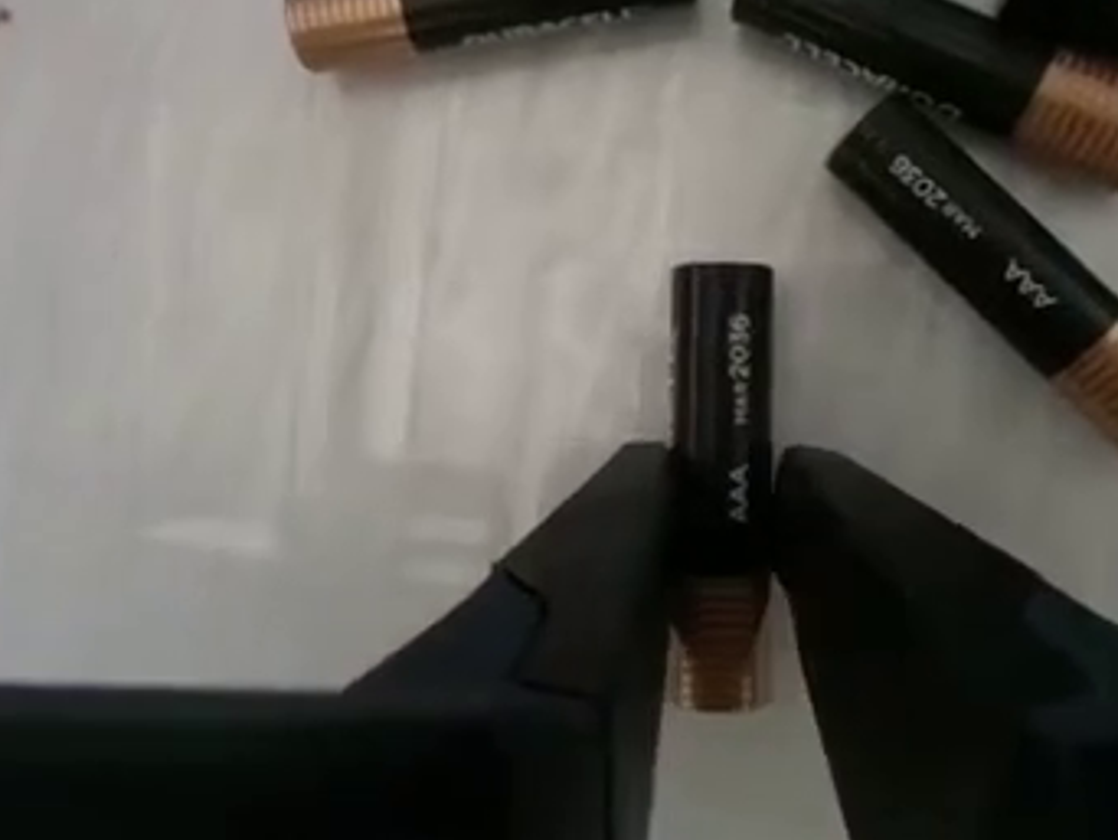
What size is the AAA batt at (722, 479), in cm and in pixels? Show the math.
Actual size ≈ 3.8 cm
Endpoints: (722, 263), (722, 710)
Apparent size = 710 - 263 = 447 px
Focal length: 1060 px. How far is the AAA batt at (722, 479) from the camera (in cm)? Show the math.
Distance = focal length × actual size / apparent size = 1060 × 3.8 / 447 = 9.0 cm
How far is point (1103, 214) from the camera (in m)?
0.085
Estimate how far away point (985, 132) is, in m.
0.087
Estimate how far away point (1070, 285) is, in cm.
8.0
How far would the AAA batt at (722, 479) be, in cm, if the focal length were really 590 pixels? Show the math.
Distance = focal length × actual size / apparent size = 590 × 3.8 / 447 = 5.0 cm
